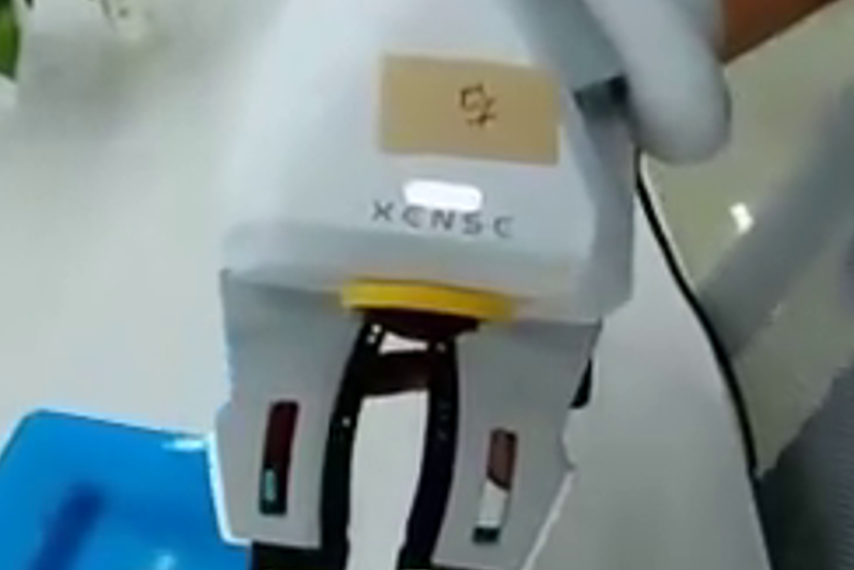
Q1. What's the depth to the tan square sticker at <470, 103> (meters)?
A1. Its depth is about 0.101 meters.

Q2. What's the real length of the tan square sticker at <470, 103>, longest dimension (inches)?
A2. I'd guess 1.0 inches.

